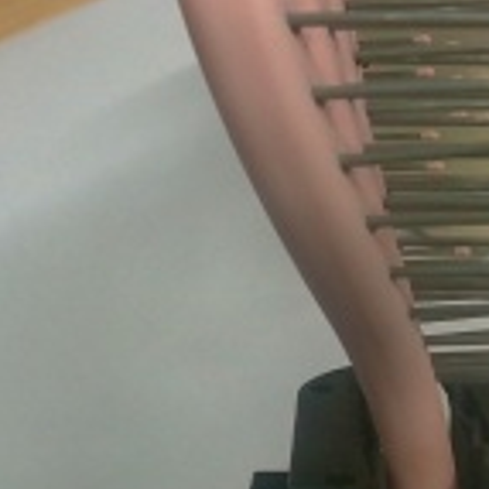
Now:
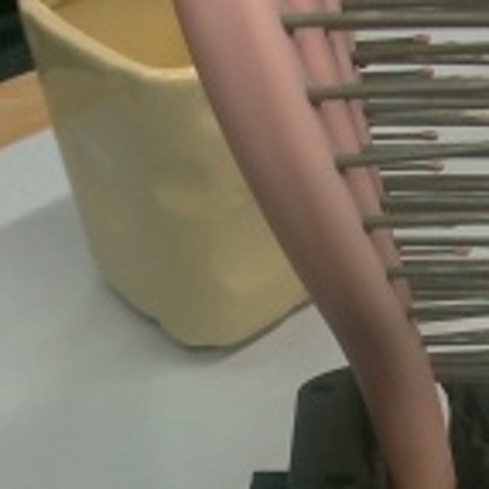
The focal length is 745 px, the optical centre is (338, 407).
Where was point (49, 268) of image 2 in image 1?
hidden
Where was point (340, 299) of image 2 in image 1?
on the gripper
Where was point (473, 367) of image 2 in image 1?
on the gripper
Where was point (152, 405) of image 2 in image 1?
hidden
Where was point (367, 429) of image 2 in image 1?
on the gripper
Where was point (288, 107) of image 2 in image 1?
moved
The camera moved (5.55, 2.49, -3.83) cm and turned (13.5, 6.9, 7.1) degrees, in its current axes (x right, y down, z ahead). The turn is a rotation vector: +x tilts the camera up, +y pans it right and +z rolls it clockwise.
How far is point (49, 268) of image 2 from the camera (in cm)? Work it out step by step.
In image 1: hidden, so can't triangulate
Depth by eye ~ 30.9 cm
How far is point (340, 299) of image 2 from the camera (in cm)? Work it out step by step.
In image 1: it moves with the camera, so can't triangulate
Depth by eye ~ 7.7 cm
